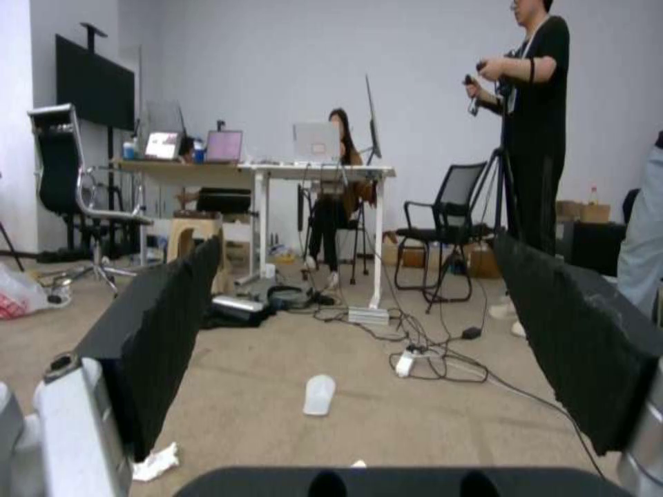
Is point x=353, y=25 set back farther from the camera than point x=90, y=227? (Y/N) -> Y
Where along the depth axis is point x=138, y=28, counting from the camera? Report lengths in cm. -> approximately 487 cm
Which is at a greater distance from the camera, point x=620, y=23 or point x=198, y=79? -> point x=198, y=79
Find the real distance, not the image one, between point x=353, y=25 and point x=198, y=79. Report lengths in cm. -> approximately 229 cm
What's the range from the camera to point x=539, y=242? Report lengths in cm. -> approximately 200 cm
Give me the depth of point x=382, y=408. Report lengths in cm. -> approximately 116 cm
